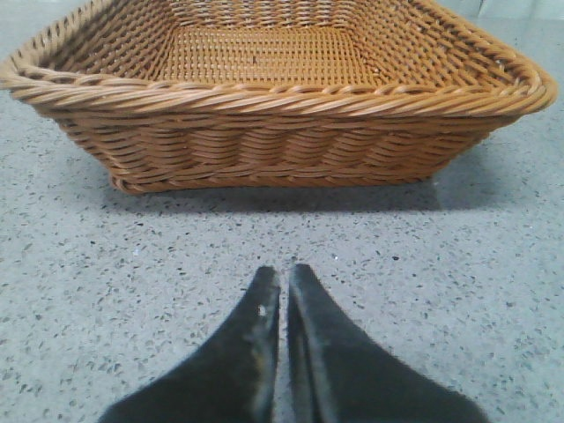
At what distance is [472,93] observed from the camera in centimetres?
17.5

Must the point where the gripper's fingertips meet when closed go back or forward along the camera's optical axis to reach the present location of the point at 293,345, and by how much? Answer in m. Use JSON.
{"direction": "back", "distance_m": 0.019}

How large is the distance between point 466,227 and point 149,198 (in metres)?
0.157

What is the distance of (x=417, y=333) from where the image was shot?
160 millimetres

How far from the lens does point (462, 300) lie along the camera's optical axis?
174 mm

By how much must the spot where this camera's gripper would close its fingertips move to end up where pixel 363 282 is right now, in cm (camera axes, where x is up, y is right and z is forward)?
(-0.3, 3.4, 6.3)

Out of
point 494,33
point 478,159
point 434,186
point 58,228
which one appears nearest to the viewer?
point 58,228

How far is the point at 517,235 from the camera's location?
20.9cm

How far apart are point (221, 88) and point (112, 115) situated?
0.042 metres

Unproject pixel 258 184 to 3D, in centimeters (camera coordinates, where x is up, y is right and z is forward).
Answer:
(0.5, -1.2, 22.2)

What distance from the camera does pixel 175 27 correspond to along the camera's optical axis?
1.370 ft

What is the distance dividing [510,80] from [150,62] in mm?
238

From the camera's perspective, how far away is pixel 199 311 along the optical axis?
16.3 cm

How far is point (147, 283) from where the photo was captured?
17.3 centimetres

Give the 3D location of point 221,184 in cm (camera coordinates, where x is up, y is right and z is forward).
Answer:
(0.5, -3.1, 21.9)

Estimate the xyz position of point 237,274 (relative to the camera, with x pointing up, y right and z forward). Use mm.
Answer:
(-33, -19, 179)

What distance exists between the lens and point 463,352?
0.508ft

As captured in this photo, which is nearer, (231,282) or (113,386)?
(113,386)

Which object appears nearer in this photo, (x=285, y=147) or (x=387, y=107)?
(x=387, y=107)

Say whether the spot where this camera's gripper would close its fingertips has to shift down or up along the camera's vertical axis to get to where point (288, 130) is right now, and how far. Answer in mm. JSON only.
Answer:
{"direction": "up", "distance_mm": 60}

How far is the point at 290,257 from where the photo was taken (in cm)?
18.9

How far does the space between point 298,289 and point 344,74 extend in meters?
0.274

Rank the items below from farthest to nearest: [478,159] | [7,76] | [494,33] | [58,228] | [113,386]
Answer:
[494,33]
[478,159]
[58,228]
[7,76]
[113,386]

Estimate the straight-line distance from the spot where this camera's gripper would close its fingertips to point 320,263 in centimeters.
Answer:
7.2

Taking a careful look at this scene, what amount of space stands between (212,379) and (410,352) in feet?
0.364

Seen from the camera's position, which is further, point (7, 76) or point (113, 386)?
point (7, 76)

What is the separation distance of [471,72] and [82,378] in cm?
23.7
